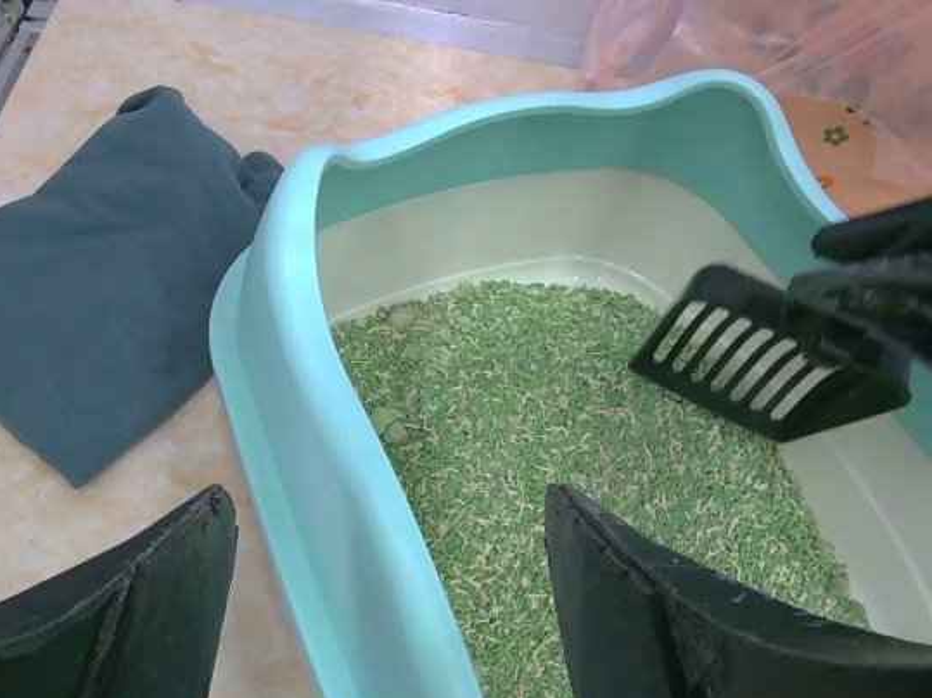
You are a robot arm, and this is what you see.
Say how far the tool tip is from the litter box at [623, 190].
(A) 76 millimeters (B) 352 millimeters (C) 163 millimeters
(B)
